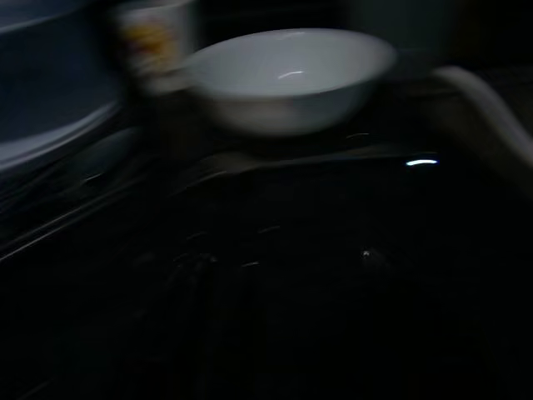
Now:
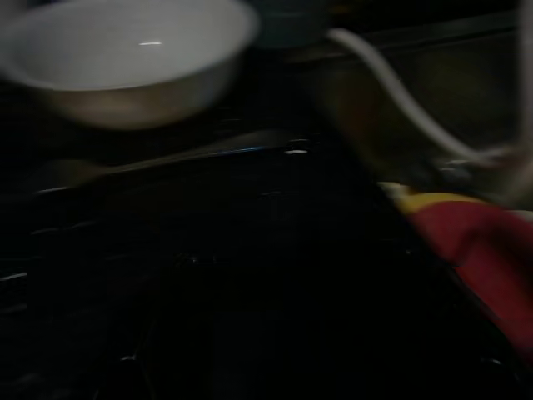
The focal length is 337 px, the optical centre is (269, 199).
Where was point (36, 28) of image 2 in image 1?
[205, 61]
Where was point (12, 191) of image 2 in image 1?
[184, 178]
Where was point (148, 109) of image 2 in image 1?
[300, 116]
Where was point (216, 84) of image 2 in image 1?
[355, 99]
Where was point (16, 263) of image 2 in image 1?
[194, 228]
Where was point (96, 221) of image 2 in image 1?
[253, 203]
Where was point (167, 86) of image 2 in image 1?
[320, 97]
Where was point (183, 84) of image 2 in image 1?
[332, 96]
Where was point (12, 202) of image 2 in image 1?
[185, 186]
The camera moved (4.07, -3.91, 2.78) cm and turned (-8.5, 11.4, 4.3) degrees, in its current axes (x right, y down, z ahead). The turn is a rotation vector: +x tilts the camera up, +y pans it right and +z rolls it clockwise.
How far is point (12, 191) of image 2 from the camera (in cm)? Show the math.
Same point in image 1: (184, 178)
Lens distortion: small
Corrected for the turn = (184, 178) rotated by (8.5, -11.4, -4.3) degrees = (102, 133)
Disparity in x = 102 - 12 = 90 px
Pixels from centre = 102 - 269 = -167 px
Depth = (focal length × move right - pixels from centre × move ahead) / disparity = (337 × 4.07 - (-167) × 2.78) / 90 = (1371.59 - (-464.26)) / 90 = 1835.85 / 90 = 20.4 cm
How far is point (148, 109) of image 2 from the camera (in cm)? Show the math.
Same point in image 1: (300, 116)
Lens distortion: small
Corrected for the turn = (300, 116) rotated by (8.5, -11.4, -4.3) degrees = (224, 60)
Disparity in x = 224 - 148 = 76 px
Pixels from centre = 224 - 269 = -45 px
Depth = (focal length × move right - pixels from centre × move ahead) / disparity = (337 × 4.07 - (-45) × 2.78) / 76 = (1371.59 - (-125.1)) / 76 = 1496.69 / 76 = 19.7 cm
